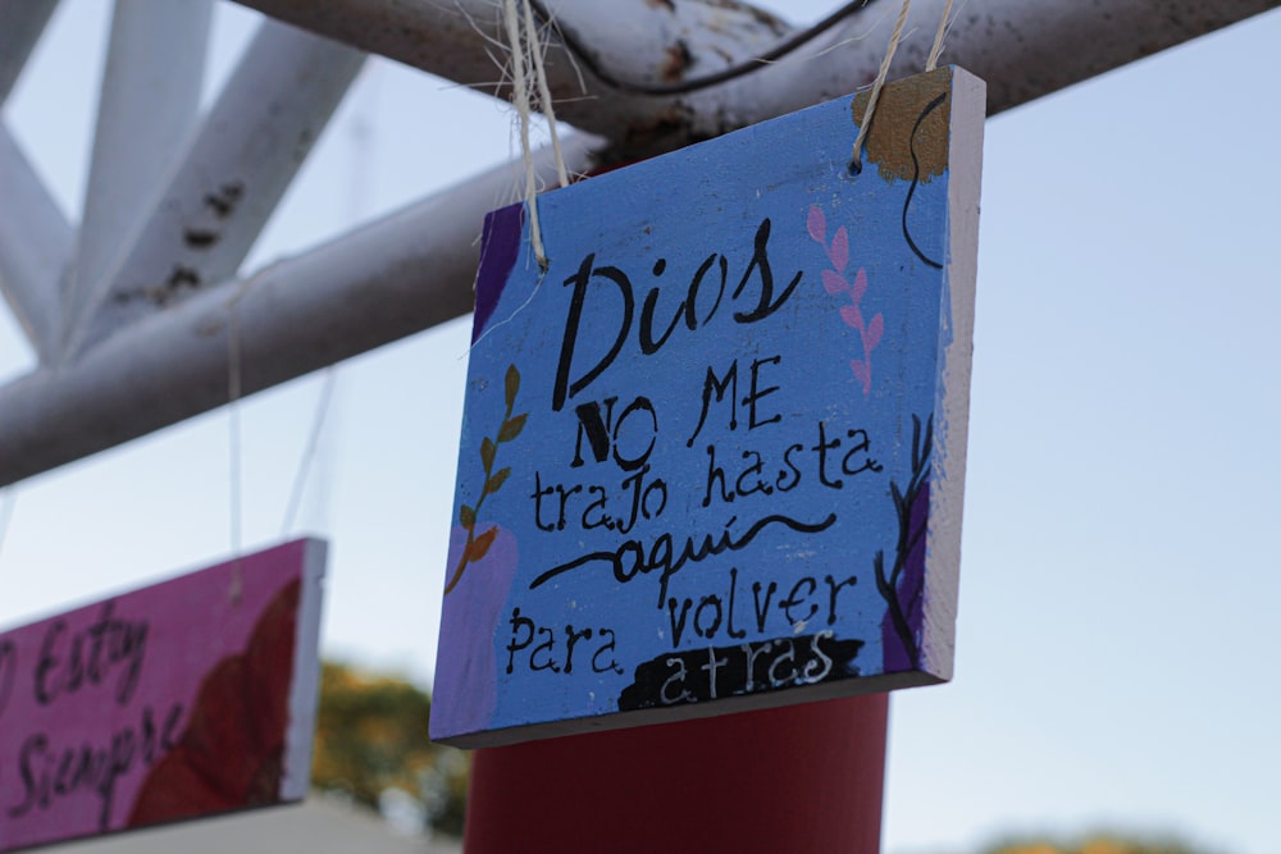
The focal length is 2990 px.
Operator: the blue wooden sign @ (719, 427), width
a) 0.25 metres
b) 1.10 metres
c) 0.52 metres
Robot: a
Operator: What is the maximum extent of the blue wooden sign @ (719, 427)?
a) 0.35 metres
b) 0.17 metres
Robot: a
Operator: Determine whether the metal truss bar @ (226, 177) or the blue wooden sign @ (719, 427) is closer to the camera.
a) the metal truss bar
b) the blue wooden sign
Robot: b
